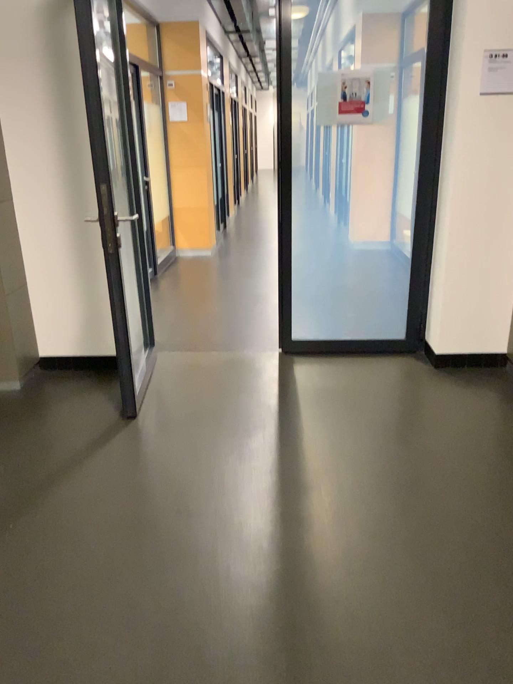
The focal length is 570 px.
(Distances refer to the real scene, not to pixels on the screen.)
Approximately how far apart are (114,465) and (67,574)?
2.31 feet

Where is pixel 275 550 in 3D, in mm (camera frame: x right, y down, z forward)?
(72, 783, 2055)

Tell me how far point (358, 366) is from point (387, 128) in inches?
58.2

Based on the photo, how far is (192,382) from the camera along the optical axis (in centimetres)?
353

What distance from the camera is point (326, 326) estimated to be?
12.7 feet

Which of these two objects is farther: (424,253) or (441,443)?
(424,253)

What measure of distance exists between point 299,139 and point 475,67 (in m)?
1.02

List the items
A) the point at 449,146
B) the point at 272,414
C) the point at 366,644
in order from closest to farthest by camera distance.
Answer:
the point at 366,644 < the point at 272,414 < the point at 449,146

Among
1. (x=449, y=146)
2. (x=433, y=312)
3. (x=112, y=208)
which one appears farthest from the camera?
(x=433, y=312)

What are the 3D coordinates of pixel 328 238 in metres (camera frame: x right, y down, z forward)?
(0.46, -0.61, 3.59)

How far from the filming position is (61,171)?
3.24 m

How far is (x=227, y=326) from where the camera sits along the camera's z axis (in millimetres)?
4539

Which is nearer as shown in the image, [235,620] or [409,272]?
[235,620]

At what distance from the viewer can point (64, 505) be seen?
2344 millimetres

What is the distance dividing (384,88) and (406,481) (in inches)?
87.7

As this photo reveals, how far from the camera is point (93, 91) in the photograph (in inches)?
98.0

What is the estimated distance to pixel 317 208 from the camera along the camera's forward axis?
3.54m

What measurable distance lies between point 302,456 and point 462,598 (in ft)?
3.24

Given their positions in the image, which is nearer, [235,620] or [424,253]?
[235,620]

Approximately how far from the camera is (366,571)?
194 cm

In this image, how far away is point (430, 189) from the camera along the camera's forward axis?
3445 mm

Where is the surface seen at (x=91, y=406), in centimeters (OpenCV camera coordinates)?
(-93, 41, 322)

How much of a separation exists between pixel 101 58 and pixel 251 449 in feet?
6.19
